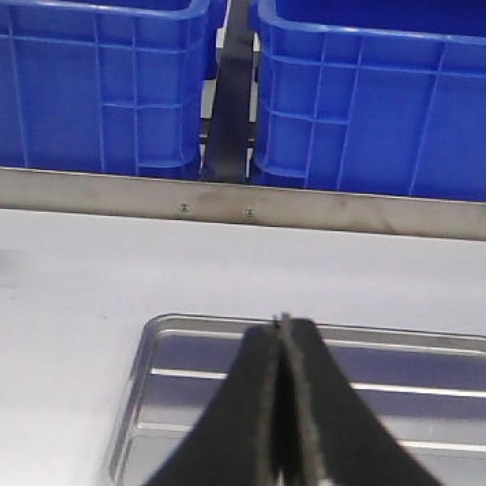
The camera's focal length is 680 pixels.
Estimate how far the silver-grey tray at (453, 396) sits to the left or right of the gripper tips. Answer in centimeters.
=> For the silver-grey tray at (453, 396): 10.5 centimeters to the right.
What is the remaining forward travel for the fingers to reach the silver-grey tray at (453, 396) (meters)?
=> About 0.240 meters.
